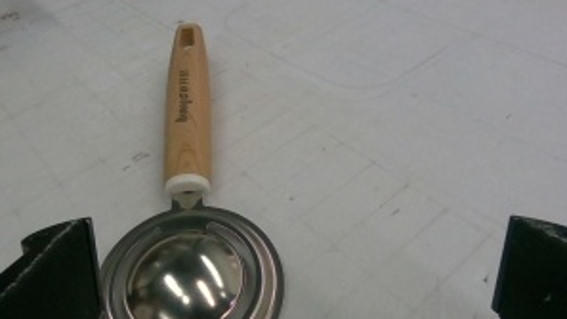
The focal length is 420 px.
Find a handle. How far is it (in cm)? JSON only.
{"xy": [188, 119], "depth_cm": 19.7}
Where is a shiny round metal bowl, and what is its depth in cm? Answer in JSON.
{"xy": [191, 272], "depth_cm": 15.7}
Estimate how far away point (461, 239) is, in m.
0.165
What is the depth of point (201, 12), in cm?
31.6
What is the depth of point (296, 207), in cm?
18.4
